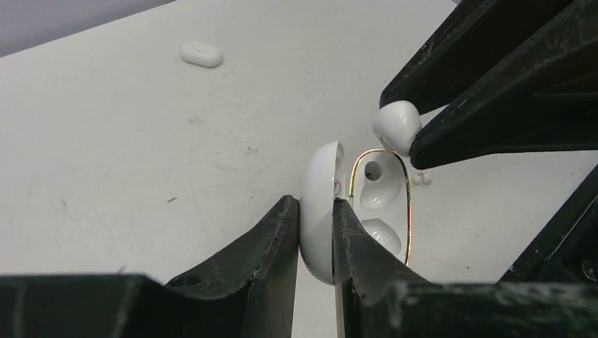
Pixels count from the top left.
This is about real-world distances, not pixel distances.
distance pixel (101, 191) to pixel (209, 85) = 224mm
straight-line distance pixel (415, 254) to pixel (300, 138) = 233mm
pixel (16, 32) depth from viewpoint = 611mm
